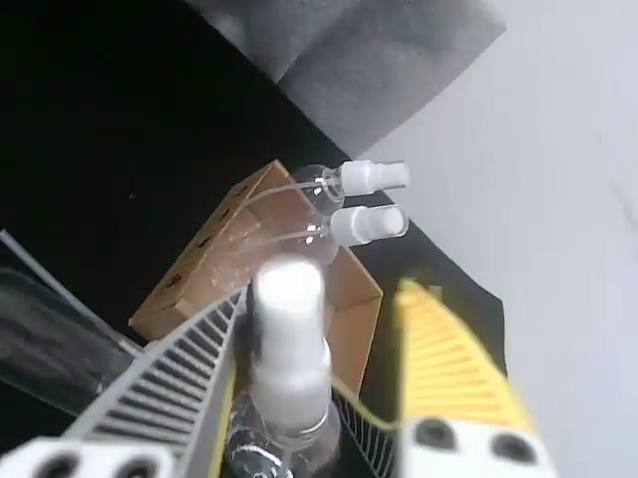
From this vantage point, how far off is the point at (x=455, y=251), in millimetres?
Maybe 824 mm.
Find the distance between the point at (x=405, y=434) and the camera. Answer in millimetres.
Depth: 73 mm.
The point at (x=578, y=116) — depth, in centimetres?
Approximately 68.6 cm.
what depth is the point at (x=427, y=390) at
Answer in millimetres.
Close to 87 mm.
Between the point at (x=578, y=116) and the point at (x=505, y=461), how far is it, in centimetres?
~75.2 cm
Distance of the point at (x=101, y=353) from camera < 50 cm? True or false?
True.
